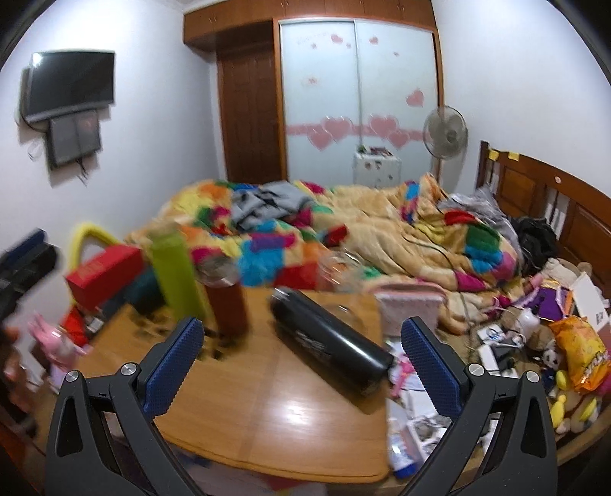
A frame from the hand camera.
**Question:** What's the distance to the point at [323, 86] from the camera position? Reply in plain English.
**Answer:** The photo places the point at [323, 86] at a depth of 175.5 cm.

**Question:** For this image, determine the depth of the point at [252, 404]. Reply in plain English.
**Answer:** The point at [252, 404] appears at a camera distance of 25.1 cm.

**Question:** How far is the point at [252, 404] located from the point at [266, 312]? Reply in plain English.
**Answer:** The distance of the point at [252, 404] from the point at [266, 312] is about 18.0 cm.

